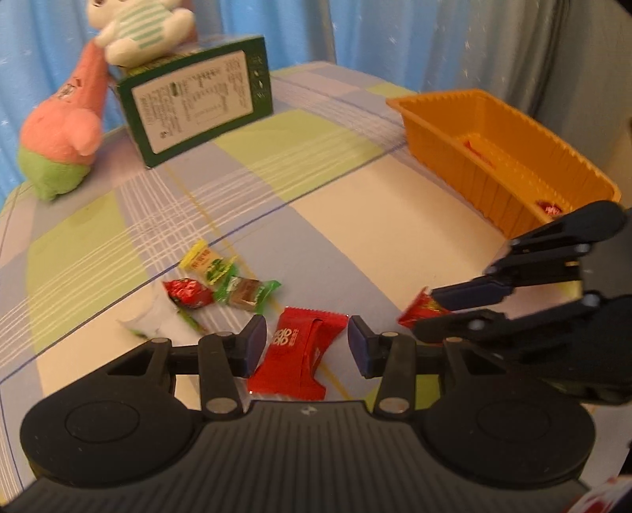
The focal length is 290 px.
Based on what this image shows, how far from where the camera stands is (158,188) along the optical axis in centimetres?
30.6

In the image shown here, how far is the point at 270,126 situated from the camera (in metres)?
0.39

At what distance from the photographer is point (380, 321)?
0.667 feet

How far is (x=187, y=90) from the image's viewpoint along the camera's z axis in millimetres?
305

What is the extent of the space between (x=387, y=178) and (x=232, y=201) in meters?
0.17

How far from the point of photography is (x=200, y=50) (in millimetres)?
283

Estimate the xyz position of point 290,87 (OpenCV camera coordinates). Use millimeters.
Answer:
(-33, -306, 495)

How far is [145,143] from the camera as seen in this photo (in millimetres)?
311

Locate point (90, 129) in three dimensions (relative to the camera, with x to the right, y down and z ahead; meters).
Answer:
(-0.274, -0.152, 0.273)

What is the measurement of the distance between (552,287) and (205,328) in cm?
30.9

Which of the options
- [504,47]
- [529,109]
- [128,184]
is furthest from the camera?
[529,109]

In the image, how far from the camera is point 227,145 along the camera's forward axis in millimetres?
356

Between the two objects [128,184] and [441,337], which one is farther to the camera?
[128,184]

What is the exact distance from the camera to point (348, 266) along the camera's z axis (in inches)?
9.23

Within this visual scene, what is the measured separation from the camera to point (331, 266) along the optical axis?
23.5 centimetres

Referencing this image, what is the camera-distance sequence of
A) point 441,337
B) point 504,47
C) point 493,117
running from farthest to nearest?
point 504,47 → point 493,117 → point 441,337

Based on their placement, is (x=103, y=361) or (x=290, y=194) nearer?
(x=103, y=361)

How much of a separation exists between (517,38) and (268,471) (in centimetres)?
125.2

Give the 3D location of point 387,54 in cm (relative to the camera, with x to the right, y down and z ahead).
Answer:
(22.8, -56.3, 69.4)

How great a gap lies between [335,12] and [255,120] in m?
0.48

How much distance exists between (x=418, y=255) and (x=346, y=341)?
100mm

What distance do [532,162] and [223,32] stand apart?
0.64 meters

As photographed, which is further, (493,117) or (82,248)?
(493,117)
